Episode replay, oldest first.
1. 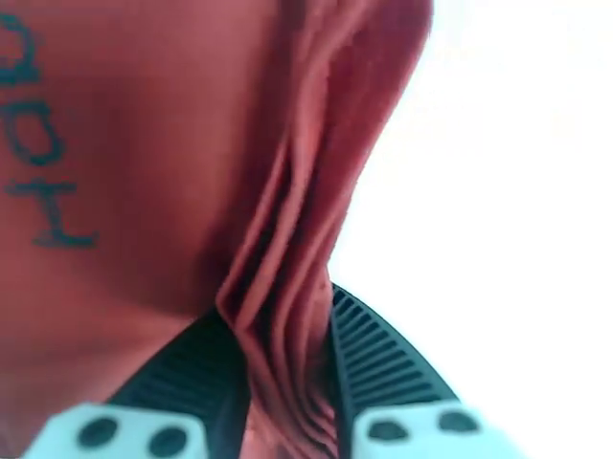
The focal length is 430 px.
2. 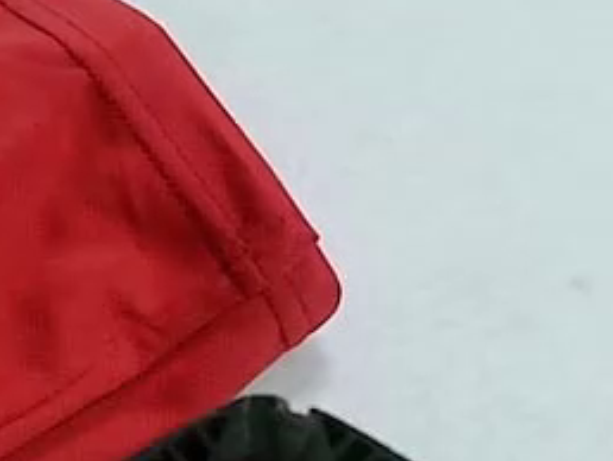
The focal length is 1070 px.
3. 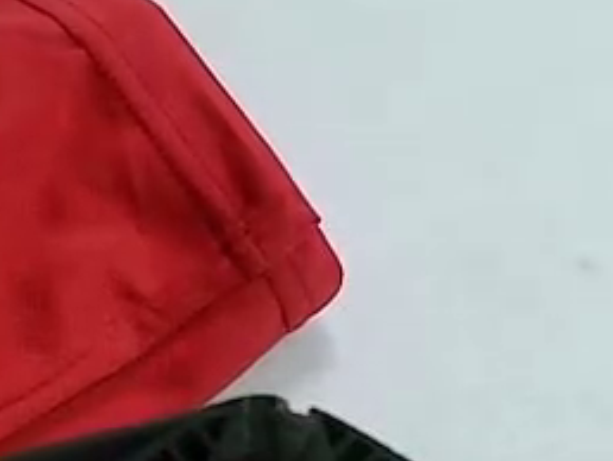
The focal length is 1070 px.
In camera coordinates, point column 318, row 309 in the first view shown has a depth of 113 millimetres.
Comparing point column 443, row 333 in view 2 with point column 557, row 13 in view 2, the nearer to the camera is point column 443, row 333 in view 2.
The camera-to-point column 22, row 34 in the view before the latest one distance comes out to 266 millimetres.
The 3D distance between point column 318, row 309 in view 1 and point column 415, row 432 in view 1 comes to 45 millimetres.
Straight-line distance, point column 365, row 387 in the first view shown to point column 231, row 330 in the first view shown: 38 millimetres.
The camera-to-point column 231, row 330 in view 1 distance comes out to 109 millimetres.
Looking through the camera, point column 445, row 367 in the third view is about 254 millimetres away.
